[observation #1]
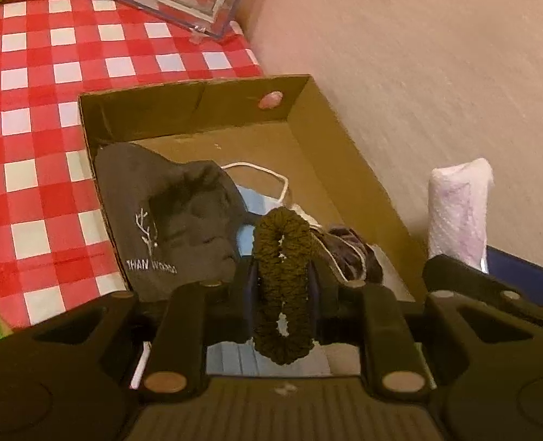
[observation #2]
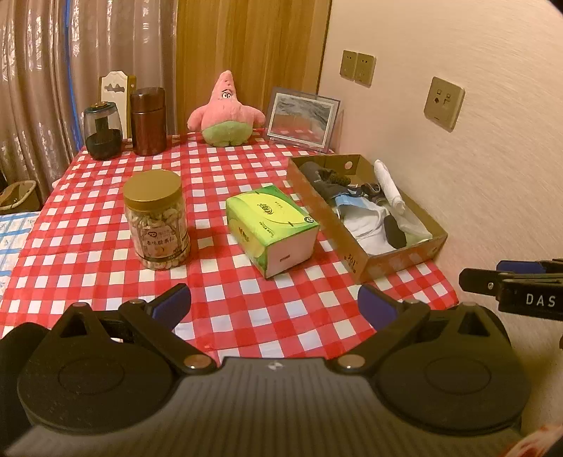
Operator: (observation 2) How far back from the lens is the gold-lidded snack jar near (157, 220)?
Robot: 34.6 cm.
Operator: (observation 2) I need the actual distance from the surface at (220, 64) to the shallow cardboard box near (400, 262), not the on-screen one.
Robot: 76.5 cm.
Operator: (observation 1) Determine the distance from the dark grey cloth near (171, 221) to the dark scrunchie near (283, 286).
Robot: 12.1 cm.
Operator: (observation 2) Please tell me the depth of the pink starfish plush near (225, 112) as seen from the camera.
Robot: 69.9 cm.
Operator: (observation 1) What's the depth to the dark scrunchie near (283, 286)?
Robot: 12.9 cm.
